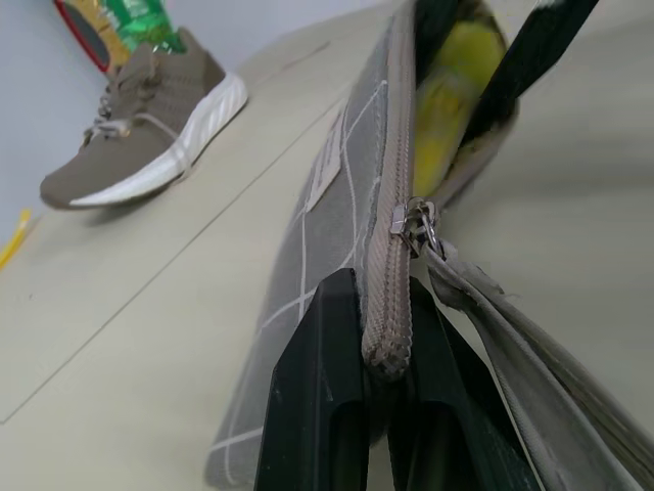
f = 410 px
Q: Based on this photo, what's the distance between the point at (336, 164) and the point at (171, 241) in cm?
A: It comes to 19.6 centimetres.
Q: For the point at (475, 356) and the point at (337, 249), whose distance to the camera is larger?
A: The point at (337, 249) is the more distant one.
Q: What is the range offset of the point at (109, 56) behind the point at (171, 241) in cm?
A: Estimated 19.5 centimetres.
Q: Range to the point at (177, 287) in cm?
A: It's about 25.3 centimetres away.
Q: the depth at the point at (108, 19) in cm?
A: About 42.7 centimetres.
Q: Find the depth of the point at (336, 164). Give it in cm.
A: Depth: 15.1 centimetres.
